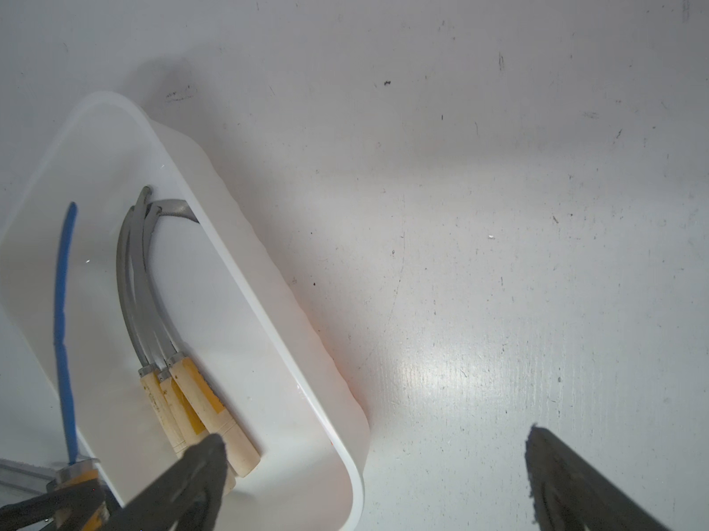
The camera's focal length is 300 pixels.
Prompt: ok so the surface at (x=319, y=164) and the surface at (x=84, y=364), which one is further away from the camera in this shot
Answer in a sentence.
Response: It would be the surface at (x=84, y=364).

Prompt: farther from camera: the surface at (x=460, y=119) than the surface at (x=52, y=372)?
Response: No

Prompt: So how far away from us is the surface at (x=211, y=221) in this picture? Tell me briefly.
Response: Roughly 20.0 centimeters.

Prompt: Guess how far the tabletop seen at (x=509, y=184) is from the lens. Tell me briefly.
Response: Approximately 20.7 centimeters.

